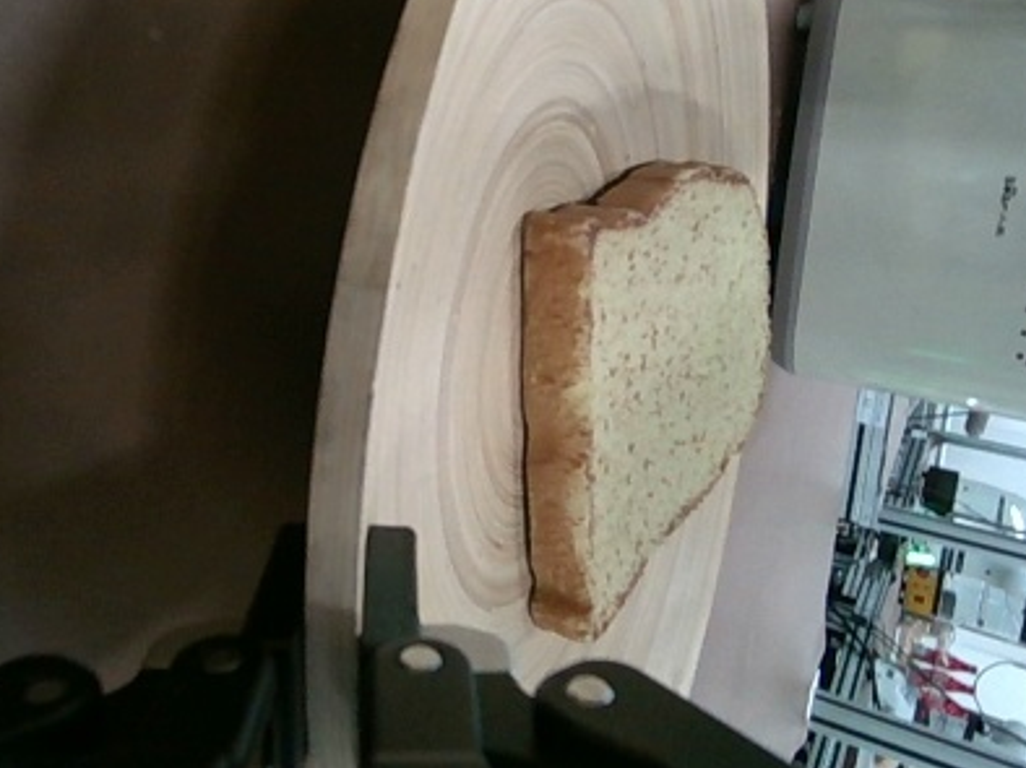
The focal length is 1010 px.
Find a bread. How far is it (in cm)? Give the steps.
Location: (647, 376)
Opposite edges: (643, 165), (643, 571)
Size in the image = 571 - 165 = 406 px
Actual size ≈ 11.1 cm
Depth = focal length · actual size / size in the image = 1010 · 11.1 / 406 = 27.6 cm
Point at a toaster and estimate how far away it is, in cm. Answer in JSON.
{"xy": [975, 191], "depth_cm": 52.9}
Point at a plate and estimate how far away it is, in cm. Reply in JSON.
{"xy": [584, 76], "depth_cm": 24.8}
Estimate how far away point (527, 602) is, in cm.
25.2
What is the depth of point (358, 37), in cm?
20.6
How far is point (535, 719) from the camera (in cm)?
11.4
